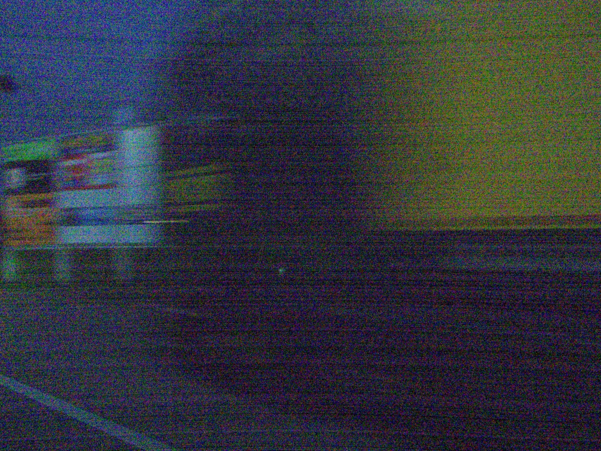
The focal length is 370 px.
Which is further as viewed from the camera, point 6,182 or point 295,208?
point 6,182

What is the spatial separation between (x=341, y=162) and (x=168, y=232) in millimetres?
2033

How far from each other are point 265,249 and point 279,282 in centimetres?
30

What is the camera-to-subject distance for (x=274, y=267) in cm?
314

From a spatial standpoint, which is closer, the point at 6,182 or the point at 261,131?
the point at 261,131

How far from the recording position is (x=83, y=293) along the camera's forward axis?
311 inches

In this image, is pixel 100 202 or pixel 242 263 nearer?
pixel 242 263

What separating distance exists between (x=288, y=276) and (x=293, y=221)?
0.46 metres

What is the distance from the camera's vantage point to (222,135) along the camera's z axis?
3426 millimetres

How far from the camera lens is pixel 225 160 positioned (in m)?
3.29

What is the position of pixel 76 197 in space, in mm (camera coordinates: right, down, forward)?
(-5889, -708, 9462)

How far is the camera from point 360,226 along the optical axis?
2.65 meters

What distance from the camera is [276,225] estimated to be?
10.0ft

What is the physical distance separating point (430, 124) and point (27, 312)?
26.0 ft

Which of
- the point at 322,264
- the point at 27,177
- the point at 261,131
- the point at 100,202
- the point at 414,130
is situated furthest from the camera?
the point at 27,177

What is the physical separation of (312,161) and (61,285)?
316 inches

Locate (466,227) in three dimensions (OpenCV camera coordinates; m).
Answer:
(0.98, 0.01, 2.22)

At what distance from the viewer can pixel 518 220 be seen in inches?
81.9

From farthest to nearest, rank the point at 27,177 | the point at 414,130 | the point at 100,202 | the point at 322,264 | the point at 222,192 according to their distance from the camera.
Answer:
the point at 27,177 → the point at 100,202 → the point at 222,192 → the point at 322,264 → the point at 414,130

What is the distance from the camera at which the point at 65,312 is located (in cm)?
691

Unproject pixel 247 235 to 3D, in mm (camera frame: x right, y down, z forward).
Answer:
(-465, 88, 3206)

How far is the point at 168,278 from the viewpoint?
3.80 metres

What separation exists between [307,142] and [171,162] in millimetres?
1592
